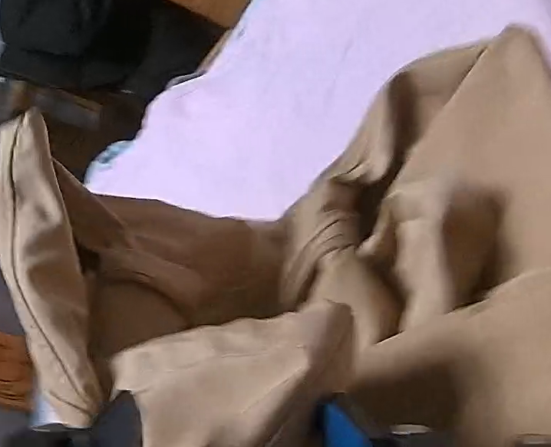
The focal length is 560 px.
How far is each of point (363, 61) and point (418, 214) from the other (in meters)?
0.206

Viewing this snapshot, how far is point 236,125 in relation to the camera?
555 mm

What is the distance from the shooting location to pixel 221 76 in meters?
0.610

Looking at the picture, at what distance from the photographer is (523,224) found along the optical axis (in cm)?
23.0

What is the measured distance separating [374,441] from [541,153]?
0.188m

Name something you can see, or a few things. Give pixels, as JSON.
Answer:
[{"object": "tan jacket", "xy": [529, 336]}]

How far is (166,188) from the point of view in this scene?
2.045 ft

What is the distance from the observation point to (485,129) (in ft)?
0.860

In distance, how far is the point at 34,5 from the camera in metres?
0.924

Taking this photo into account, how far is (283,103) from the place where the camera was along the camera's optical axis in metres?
0.498

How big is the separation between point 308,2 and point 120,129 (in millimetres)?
822

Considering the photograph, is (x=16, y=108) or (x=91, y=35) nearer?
(x=91, y=35)

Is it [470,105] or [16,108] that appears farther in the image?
[16,108]

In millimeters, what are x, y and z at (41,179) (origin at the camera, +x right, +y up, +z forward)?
(-76, 15, 178)

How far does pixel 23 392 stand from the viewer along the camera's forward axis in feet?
2.585

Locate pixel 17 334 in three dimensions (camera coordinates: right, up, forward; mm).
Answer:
(-413, -175, 845)

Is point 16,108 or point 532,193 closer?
point 532,193

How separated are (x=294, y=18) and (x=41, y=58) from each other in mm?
708
